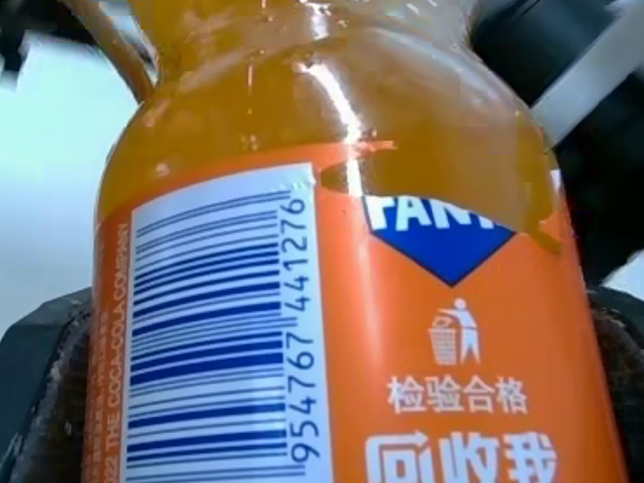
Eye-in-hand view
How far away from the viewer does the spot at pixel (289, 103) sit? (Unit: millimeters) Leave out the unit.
67

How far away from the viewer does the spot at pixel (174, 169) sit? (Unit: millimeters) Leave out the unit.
68

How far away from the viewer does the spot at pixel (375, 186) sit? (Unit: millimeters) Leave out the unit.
64

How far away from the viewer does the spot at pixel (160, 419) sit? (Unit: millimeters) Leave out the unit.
60

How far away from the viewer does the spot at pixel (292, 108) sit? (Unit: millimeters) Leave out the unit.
67

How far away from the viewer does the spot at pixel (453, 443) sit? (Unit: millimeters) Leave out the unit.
58

